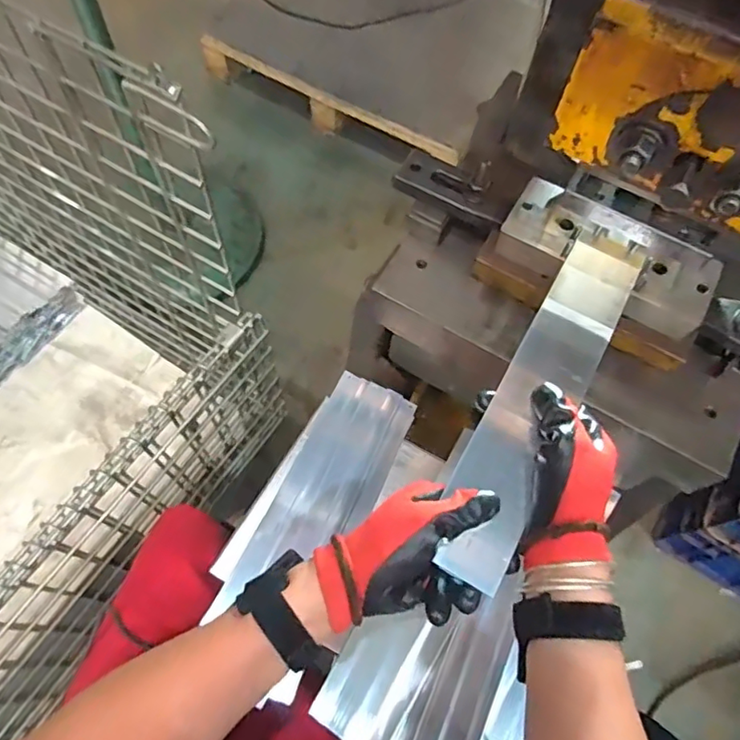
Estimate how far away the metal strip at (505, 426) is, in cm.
44.7
